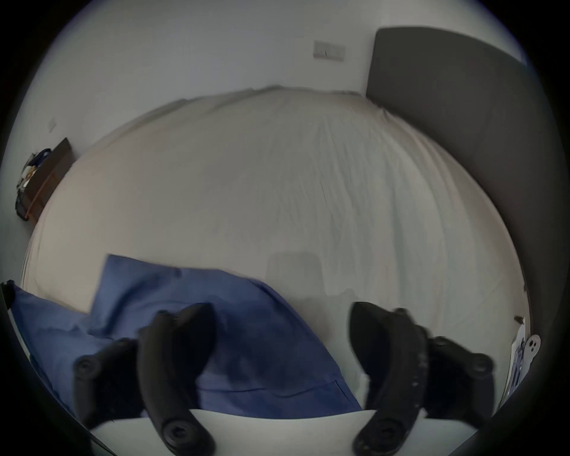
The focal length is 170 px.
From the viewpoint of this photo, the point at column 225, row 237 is 0.15 m away.
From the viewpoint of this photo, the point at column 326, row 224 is 0.16 m away.
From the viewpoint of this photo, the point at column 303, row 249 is 0.14 m away.
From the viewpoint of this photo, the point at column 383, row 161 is 0.24 m away.
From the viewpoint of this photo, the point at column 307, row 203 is 0.18 m away.
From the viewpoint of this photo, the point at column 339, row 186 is 0.19 m away.
